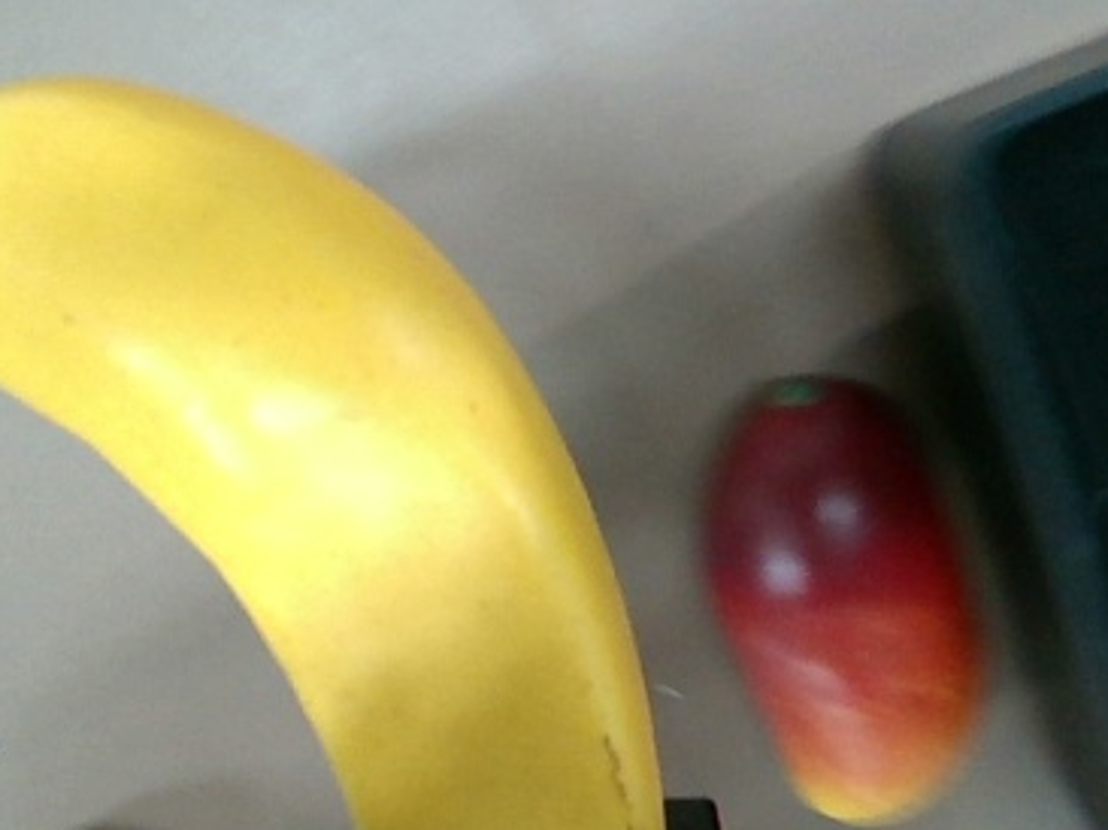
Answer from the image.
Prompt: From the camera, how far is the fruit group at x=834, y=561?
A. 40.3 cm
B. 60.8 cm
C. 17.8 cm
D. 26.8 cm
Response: D.

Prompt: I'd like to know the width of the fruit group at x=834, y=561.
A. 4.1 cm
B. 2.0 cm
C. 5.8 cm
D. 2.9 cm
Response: C.

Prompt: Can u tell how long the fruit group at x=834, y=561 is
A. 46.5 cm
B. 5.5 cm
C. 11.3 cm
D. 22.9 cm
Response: C.

